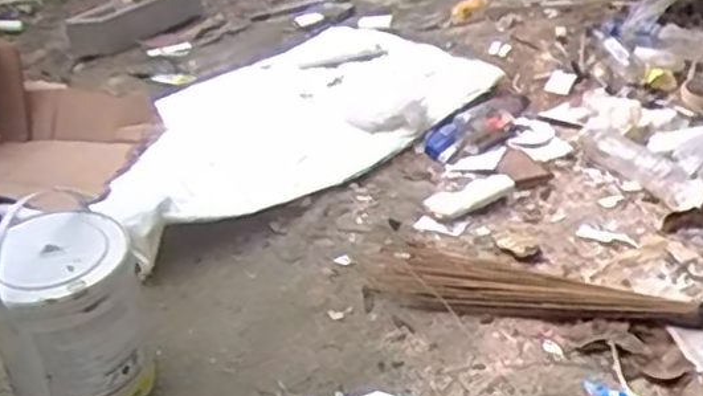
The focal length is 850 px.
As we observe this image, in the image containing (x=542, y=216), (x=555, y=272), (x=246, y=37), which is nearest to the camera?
(x=555, y=272)

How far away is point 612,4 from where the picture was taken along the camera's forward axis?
1981mm

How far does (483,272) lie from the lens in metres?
1.257

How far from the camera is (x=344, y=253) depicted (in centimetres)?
135.8

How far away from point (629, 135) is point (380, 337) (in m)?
0.674

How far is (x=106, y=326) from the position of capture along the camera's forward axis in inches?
39.30

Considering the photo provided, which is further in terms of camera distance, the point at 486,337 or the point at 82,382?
the point at 486,337

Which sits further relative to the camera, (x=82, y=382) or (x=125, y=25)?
(x=125, y=25)

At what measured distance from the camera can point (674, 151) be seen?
59.04 inches

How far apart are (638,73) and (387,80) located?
1.753ft

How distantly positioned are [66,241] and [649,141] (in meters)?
1.025

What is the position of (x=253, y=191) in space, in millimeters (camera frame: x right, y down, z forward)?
(-170, -12, 1481)

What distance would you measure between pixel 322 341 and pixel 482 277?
0.256 metres

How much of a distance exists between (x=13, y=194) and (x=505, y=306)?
3.397ft

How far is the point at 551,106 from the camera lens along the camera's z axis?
1.734m

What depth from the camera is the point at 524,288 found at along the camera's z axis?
1.207 m

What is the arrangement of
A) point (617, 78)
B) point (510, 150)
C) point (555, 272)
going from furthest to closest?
point (617, 78), point (510, 150), point (555, 272)

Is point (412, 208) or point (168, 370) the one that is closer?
point (168, 370)

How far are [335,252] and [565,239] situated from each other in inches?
14.57

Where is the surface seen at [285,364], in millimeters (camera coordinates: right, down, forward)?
(-87, 219, 1121)

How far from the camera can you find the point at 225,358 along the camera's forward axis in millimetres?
1157

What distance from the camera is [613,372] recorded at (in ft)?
3.460

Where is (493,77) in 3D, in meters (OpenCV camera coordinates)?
(0.296, -0.252, 1.765)
